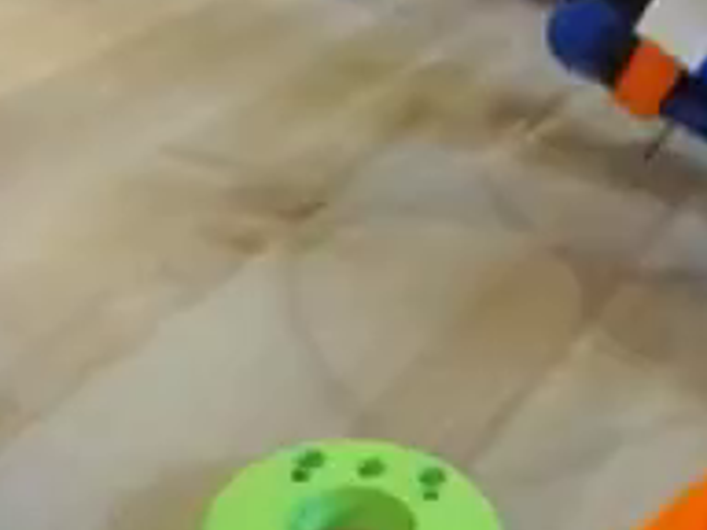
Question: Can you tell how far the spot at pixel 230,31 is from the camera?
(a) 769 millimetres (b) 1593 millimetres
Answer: (a)

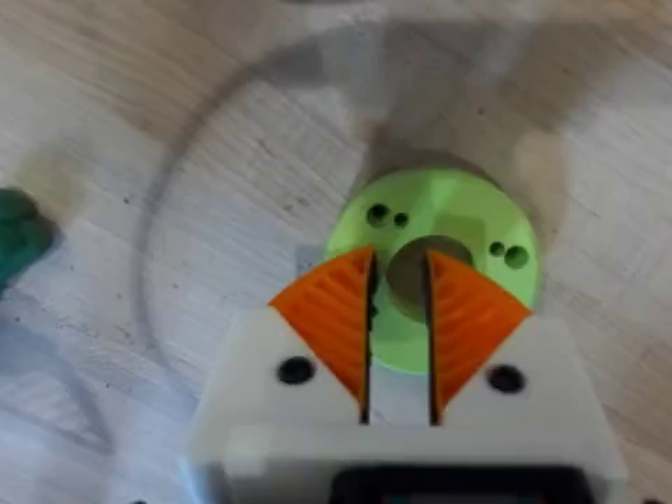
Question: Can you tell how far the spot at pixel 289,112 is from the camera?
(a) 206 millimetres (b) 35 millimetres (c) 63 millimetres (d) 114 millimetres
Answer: (a)

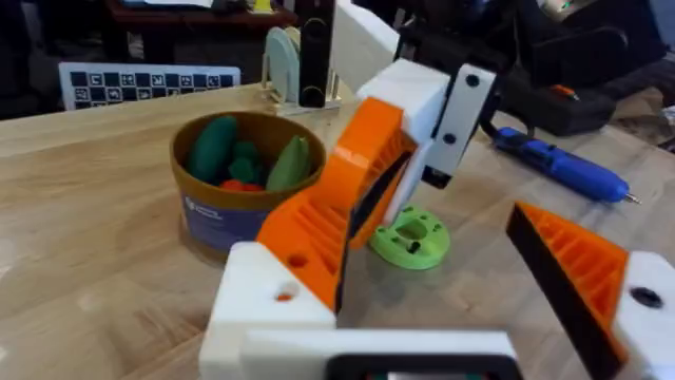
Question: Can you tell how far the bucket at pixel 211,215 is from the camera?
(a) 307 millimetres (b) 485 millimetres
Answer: (a)

